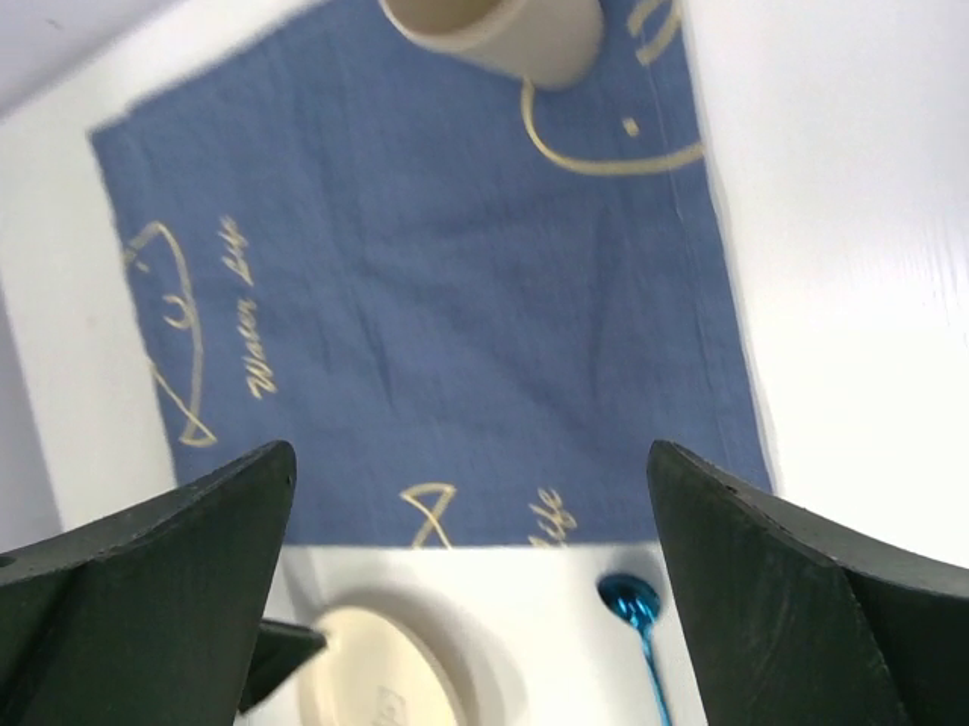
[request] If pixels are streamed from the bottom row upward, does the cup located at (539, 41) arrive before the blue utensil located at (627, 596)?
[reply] No.
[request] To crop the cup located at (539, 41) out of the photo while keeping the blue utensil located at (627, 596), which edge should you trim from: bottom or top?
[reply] Top.
